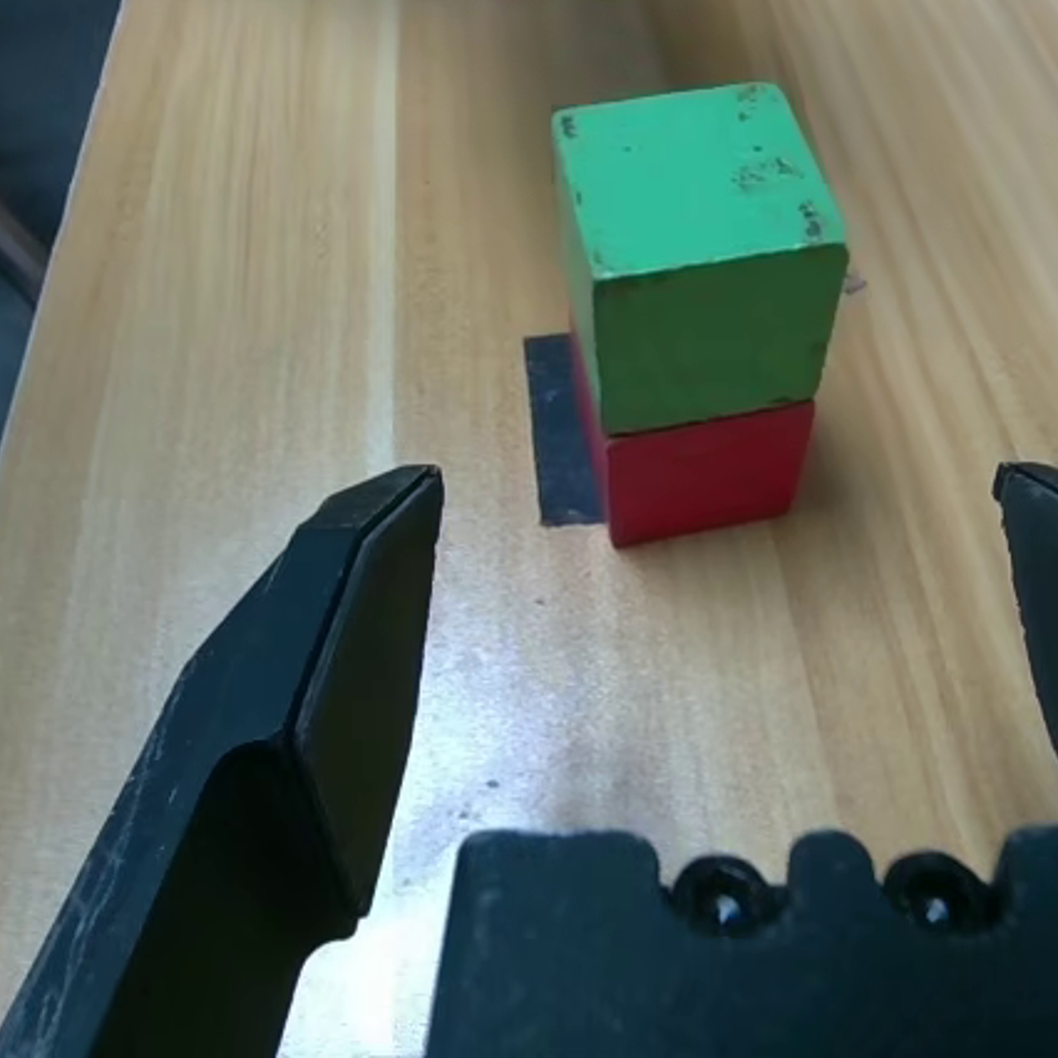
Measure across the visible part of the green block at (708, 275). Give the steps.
Real span: about 5.6 cm
Edges: (682, 92), (729, 414)
Apparent span = sqrt((729 - 682)^2 + (414 - 92)^2) = 325 px
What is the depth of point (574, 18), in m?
0.312
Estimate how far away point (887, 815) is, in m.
0.175
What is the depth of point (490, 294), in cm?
24.8
